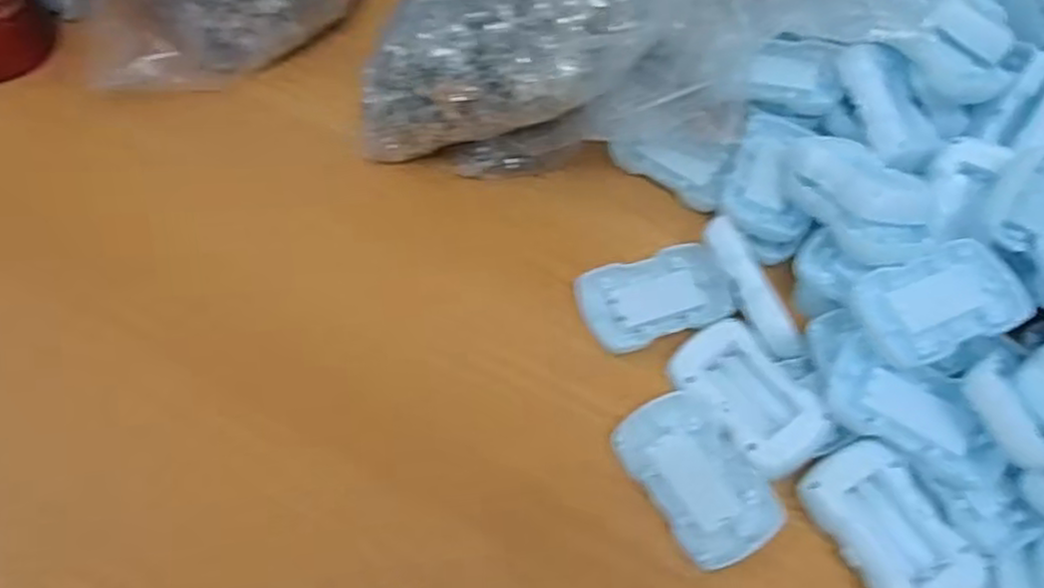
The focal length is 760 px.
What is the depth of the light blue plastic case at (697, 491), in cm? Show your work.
Endpoints: (639, 407), (755, 552)
Real size ~ 9.7 cm
Size in pixels = sqrt((755 - 639)**2 + (552 - 407)**2) = 186 px
Distance = focal length * real size / size in pixels = 760 * 9.7 / 186 = 39.6 cm
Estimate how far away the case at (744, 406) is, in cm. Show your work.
Endpoints: (693, 336), (813, 458)
Real size ~ 9.3 cm
Size in pixels = sqrt((813 - 693)**2 + (458 - 336)**2) = 171 px
Distance = focal length * real size / size in pixels = 760 * 9.3 / 171 = 41.3 cm
